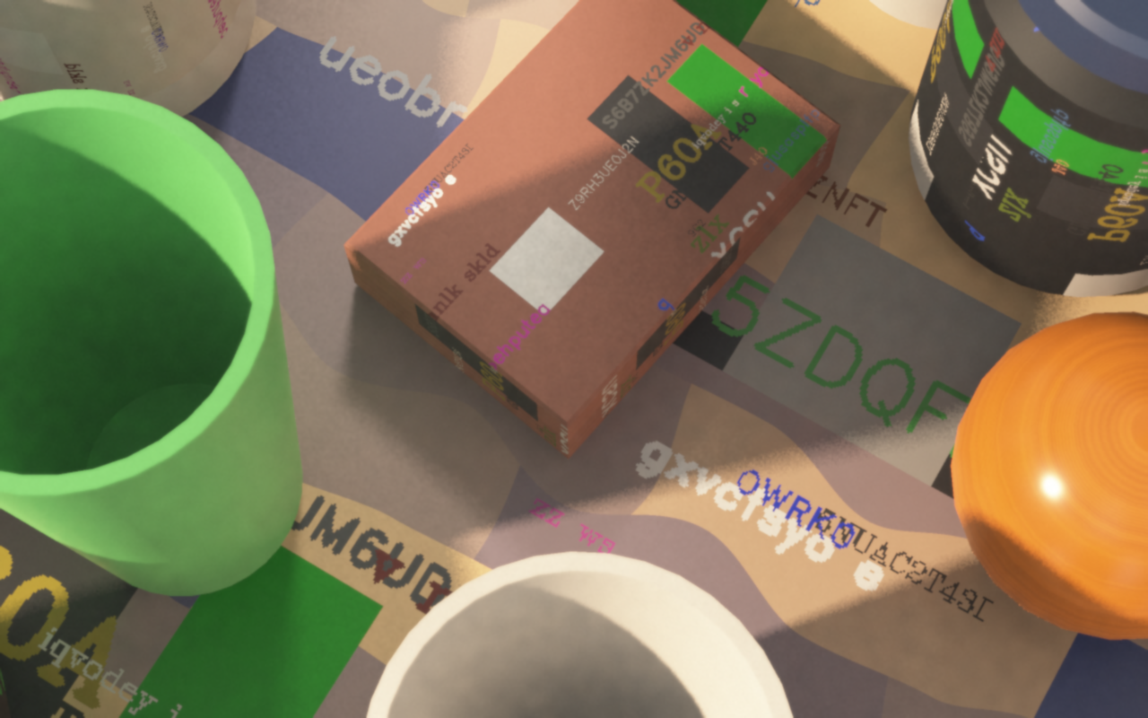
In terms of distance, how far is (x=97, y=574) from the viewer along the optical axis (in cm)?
41.7

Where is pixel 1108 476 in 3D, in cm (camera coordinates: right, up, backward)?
(9.3, -2.0, -36.6)

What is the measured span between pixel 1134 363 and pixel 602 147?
11.5 centimetres

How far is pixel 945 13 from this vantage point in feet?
1.31

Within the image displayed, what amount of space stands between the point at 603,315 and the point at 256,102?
9.6cm

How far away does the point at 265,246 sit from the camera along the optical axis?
0.32m

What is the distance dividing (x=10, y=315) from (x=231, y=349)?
1.85 inches

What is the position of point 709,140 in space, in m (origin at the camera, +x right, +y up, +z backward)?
(0.027, 0.044, -0.423)

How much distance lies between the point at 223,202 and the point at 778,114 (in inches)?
5.34

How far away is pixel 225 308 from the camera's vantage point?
38.3cm

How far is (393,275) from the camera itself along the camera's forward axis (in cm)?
41.4

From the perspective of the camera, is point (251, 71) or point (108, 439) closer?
point (108, 439)

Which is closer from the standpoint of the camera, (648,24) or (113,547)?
(113,547)

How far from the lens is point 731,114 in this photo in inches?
16.73

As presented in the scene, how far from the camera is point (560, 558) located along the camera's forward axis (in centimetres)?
32.8

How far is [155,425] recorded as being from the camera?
16.67 inches

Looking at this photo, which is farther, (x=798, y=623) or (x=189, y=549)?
(x=798, y=623)
